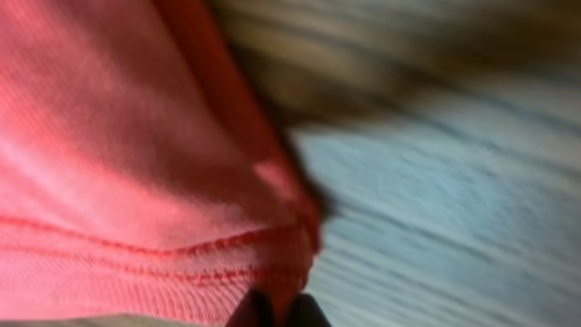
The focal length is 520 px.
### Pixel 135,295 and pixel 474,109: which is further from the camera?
pixel 135,295

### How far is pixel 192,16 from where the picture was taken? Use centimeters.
roughly 11.6 cm

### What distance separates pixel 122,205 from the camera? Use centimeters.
roughly 12.3 cm

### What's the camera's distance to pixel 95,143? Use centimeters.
roughly 11.6 cm

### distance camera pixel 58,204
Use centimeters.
roughly 13.2 cm

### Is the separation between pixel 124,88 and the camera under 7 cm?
no

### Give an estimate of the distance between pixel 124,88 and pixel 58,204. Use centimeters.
roughly 4.0 cm

